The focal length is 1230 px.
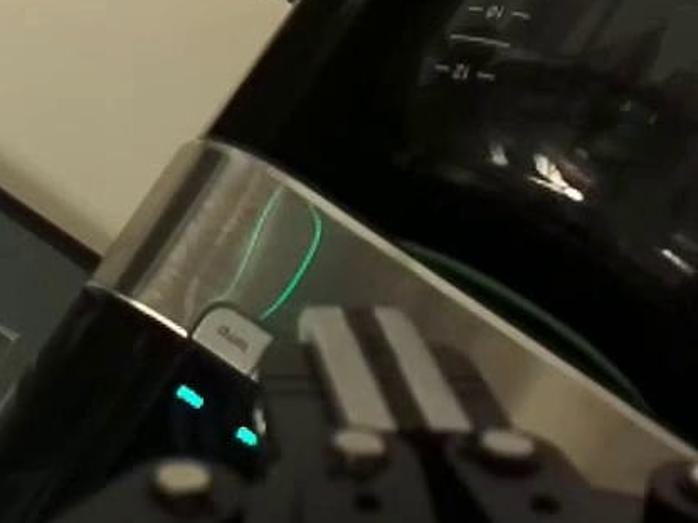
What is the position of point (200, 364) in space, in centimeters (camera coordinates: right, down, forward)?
(-3.5, 2.4, 29.1)

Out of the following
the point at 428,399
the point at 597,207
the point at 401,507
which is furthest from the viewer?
the point at 597,207

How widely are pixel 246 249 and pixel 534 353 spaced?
72mm

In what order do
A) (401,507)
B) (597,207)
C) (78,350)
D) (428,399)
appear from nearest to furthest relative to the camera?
(401,507), (428,399), (78,350), (597,207)

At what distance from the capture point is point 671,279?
333mm

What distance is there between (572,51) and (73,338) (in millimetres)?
157

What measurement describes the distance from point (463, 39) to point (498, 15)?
0.011m

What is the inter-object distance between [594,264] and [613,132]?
0.037m

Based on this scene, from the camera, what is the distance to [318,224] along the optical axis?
0.297m

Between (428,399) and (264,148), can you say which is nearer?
(428,399)

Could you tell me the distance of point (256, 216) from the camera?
296 millimetres

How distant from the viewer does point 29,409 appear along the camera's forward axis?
295 mm

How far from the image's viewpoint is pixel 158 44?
68.2cm

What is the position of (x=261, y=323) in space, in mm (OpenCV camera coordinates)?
(-21, 15, 290)

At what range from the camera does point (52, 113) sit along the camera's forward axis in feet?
2.157

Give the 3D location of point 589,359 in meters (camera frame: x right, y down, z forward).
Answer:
(0.062, 0.026, 0.340)

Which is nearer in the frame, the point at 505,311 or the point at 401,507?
the point at 401,507

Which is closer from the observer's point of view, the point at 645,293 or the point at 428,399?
the point at 428,399

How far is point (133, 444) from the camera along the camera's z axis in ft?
1.008

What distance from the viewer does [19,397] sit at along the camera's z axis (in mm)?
296

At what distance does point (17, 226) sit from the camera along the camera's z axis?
64.2 centimetres

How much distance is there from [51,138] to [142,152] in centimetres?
5.0

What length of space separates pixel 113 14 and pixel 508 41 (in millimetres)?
378
